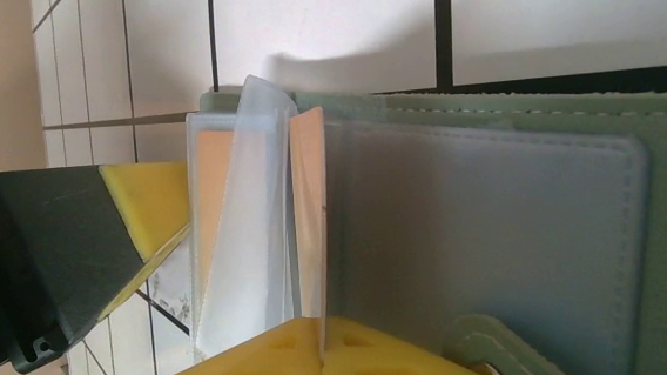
Operator: Vertical offset of the green cover located at (655, 119) w.r.t. gripper axis, tool frame.
Robot: 2.0in up
Operator: Does the end effector have to travel left to line up with the green cover located at (655, 119)? Yes or no?
Robot: no
